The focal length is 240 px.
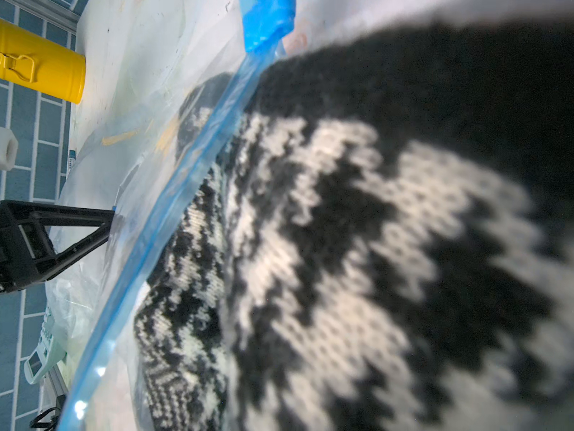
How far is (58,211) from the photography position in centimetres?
22.3

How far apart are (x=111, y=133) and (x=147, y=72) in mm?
122

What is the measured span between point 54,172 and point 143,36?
492 millimetres

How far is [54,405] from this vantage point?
0.524 metres

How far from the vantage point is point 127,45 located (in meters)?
0.336

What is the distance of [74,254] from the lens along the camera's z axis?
9.24 inches

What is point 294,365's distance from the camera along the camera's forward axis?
53 millimetres

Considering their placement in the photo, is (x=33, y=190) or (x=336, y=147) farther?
(x=33, y=190)

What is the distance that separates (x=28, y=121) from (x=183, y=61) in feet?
1.896

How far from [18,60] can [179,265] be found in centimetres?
57.4

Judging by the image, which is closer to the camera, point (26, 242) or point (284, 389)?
point (284, 389)

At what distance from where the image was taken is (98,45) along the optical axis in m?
0.438

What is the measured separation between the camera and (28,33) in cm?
45.1

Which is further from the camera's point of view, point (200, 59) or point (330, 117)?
point (200, 59)

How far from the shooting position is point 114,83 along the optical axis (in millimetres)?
368

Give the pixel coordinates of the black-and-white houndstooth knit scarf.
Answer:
[384,261]

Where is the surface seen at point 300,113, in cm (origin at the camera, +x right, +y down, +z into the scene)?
(0.4, -2.5, 6.4)

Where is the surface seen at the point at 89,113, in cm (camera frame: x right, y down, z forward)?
(-34.7, -16.7, 45.5)
